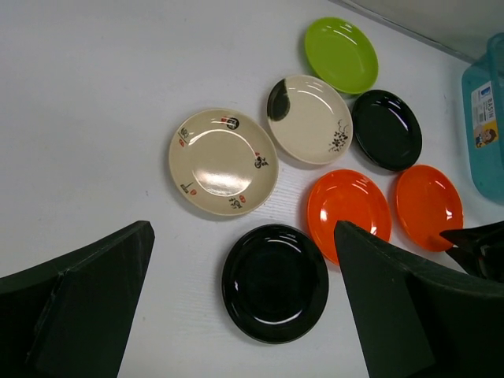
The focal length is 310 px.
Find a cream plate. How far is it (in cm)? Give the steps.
Pixel: (309, 116)
Opposite edges: (275, 85), (343, 153)
Size in pixels = √((343 - 275)² + (153 - 85)²) = 96 px
Actual size ≈ 15.0 cm
Distance = focal length × actual size / size in pixels = 310 × 15.0 / 96 = 48.4 cm
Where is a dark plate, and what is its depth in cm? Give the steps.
Pixel: (387, 133)
Opposite edges: (368, 92), (406, 168)
Size in pixels = √((406 - 368)² + (168 - 92)²) = 85 px
Actual size ≈ 14.8 cm
Distance = focal length × actual size / size in pixels = 310 × 14.8 / 85 = 54.0 cm
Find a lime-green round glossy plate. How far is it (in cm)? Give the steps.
Pixel: (340, 53)
Opposite edges: (311, 25), (372, 86)
Size in pixels = √((372 - 311)² + (86 - 25)²) = 86 px
Actual size ≈ 15.1 cm
Distance = focal length × actual size / size in pixels = 310 × 15.1 / 86 = 54.4 cm
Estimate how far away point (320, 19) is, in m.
0.537
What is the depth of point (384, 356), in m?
0.097
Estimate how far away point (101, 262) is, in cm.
10.1
